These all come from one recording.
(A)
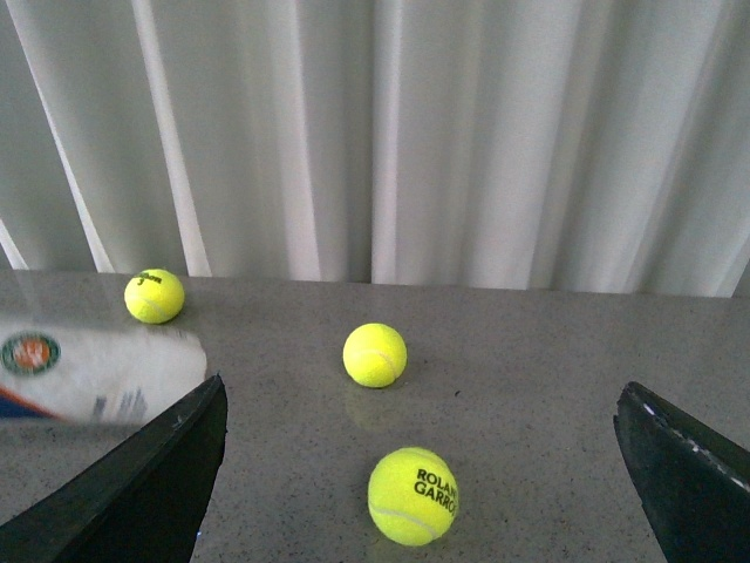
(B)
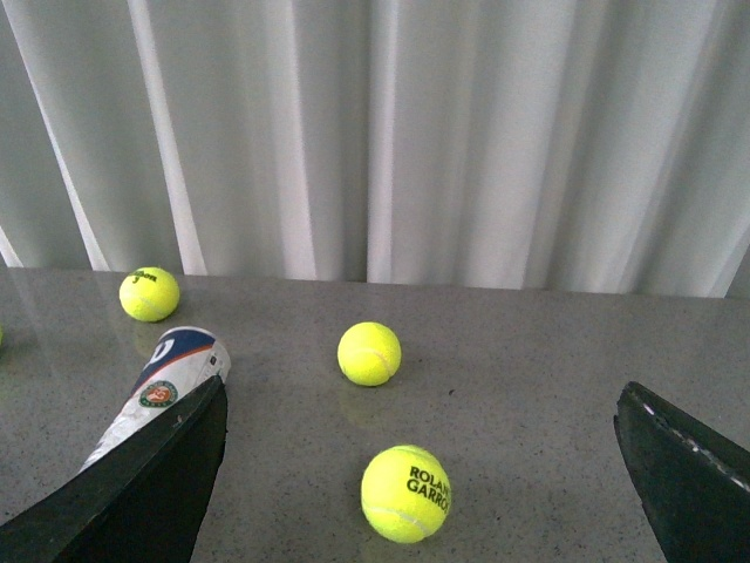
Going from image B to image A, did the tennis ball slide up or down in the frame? down
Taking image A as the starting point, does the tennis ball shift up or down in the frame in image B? up
